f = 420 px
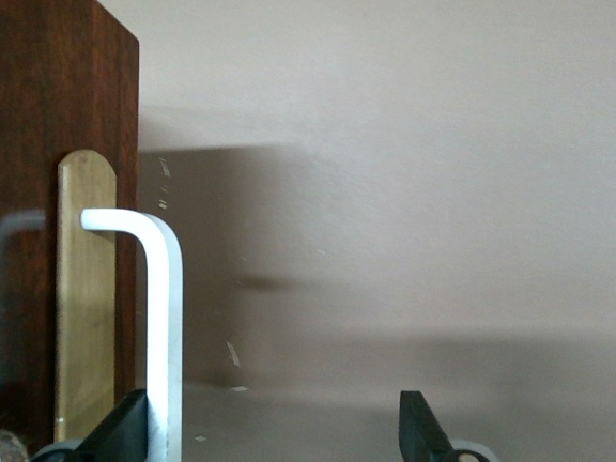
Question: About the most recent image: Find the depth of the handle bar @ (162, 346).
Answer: 14.1 centimetres

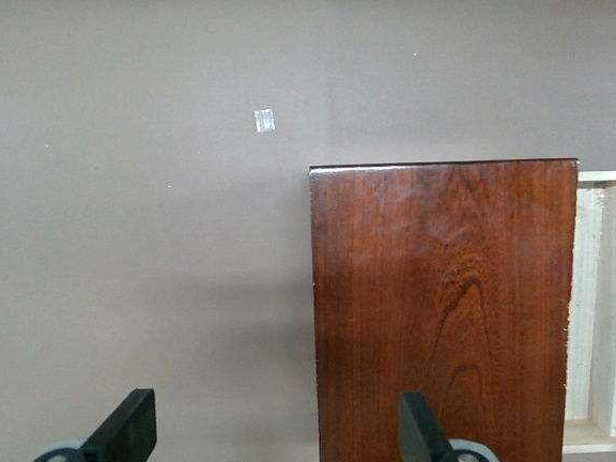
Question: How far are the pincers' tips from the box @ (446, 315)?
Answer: 28.7 centimetres

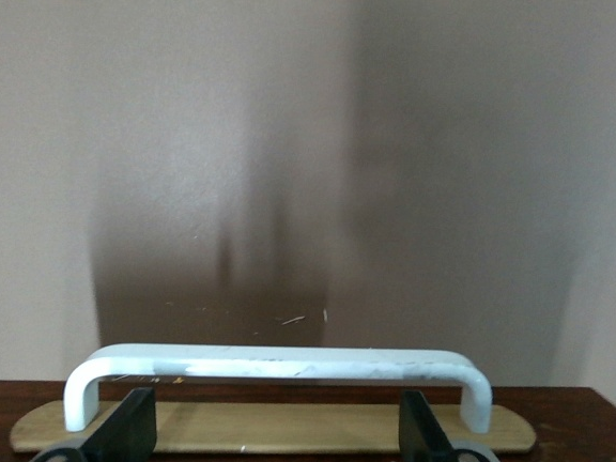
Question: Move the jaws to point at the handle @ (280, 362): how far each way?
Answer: 0.1 centimetres to the right; 1.7 centimetres up

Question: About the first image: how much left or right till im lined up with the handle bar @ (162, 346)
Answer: 3.8 centimetres to the left

